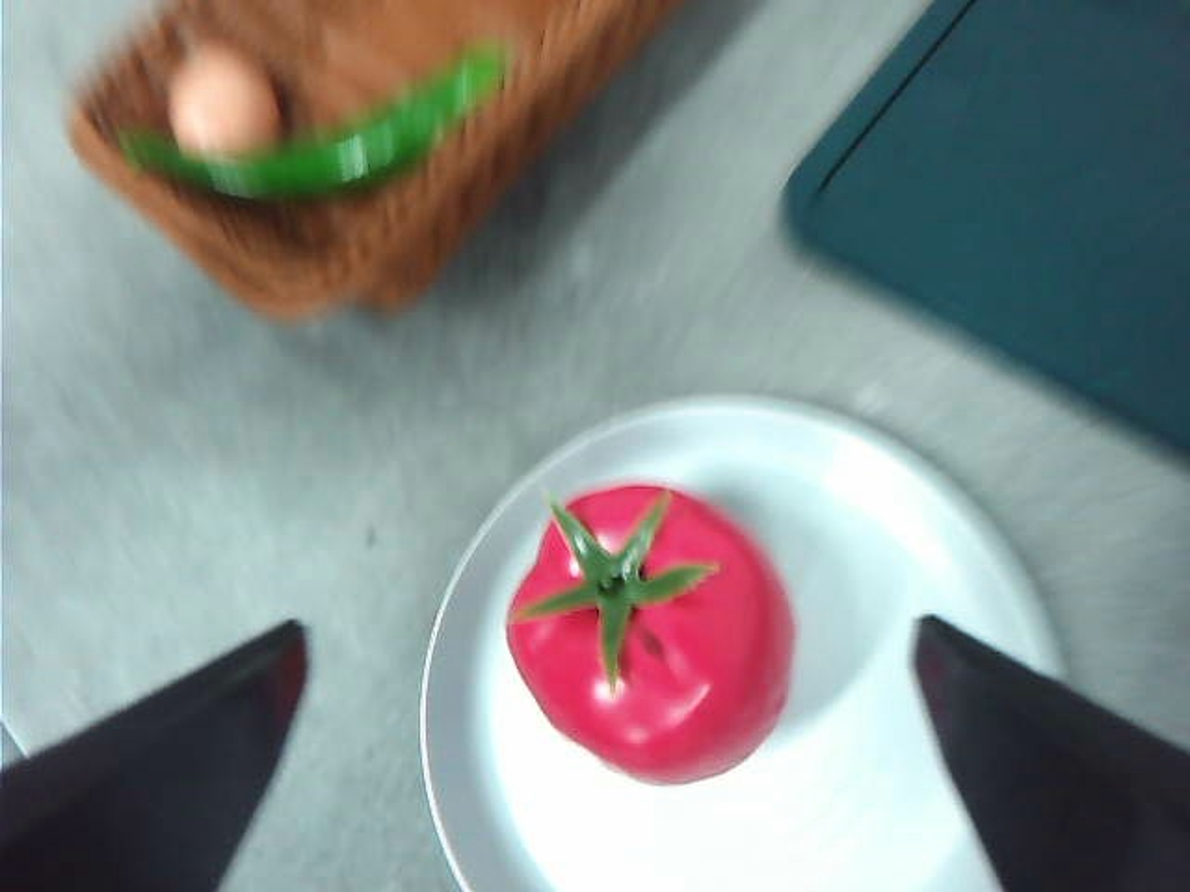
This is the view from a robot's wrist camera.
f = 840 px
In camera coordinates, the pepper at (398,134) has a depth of 0.332 meters.
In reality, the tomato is 0.077 meters wide.
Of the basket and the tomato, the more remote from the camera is the basket.
